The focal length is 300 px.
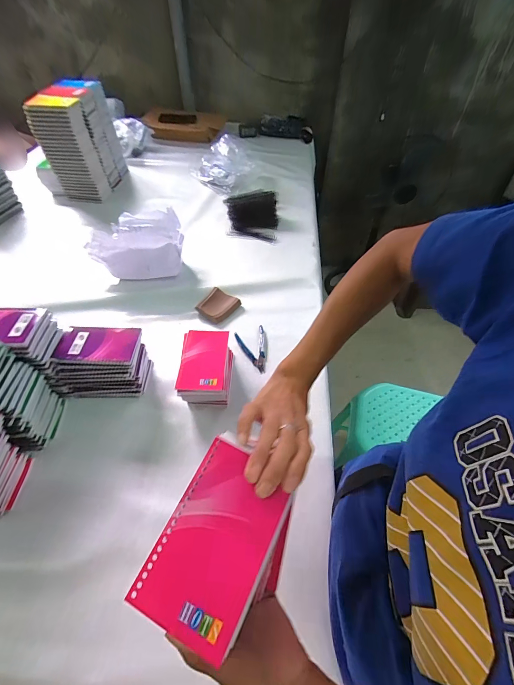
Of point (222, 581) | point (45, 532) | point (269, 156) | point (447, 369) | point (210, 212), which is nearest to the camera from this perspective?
point (222, 581)

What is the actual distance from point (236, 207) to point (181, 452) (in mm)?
763

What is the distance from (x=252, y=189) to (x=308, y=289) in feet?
2.109

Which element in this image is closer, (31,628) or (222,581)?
(222,581)

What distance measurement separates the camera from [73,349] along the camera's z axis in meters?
0.560

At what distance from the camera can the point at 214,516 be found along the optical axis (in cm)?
24.9

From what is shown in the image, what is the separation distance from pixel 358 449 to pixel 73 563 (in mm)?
645

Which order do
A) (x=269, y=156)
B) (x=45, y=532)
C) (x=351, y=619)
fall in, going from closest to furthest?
(x=351, y=619)
(x=45, y=532)
(x=269, y=156)

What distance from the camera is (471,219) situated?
290 millimetres

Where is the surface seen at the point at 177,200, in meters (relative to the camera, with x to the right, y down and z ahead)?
(-0.310, -0.555, 1.188)

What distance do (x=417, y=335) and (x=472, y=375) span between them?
163.5cm

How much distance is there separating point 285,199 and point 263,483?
45.58 inches

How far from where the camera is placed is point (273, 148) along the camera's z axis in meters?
1.575

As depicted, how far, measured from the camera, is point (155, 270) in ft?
2.795

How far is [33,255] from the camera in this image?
1.078 m

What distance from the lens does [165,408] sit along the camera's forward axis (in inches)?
24.36

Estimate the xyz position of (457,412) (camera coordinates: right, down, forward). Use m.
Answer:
(0.156, 0.054, 0.237)

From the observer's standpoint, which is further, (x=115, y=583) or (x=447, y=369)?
(x=447, y=369)

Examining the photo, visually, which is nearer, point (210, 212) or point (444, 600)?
point (444, 600)

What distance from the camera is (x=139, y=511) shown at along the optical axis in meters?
0.495

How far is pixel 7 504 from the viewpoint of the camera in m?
0.489

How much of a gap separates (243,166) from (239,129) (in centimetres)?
72.3

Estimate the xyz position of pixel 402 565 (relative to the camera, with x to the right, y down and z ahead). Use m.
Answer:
(0.132, 0.203, 0.276)
